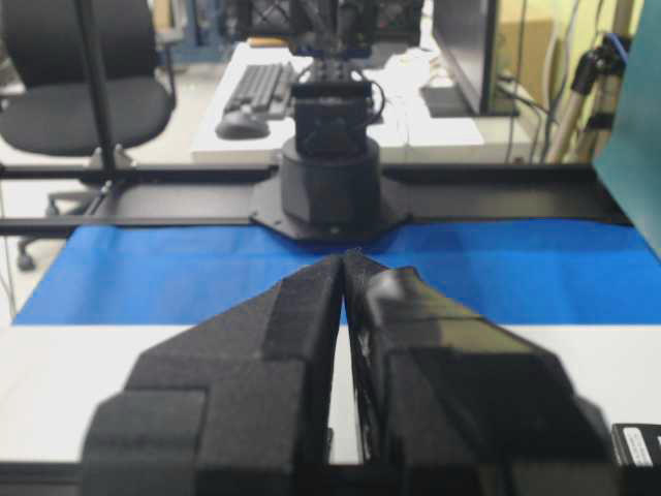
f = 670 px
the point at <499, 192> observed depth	30.7 inches
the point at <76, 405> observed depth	18.7 inches
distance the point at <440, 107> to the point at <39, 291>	35.0 inches
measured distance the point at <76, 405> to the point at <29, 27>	69.9 inches
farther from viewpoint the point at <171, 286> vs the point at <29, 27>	The point at <29, 27>
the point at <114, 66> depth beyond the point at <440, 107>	28.0 inches
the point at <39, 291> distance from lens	24.3 inches
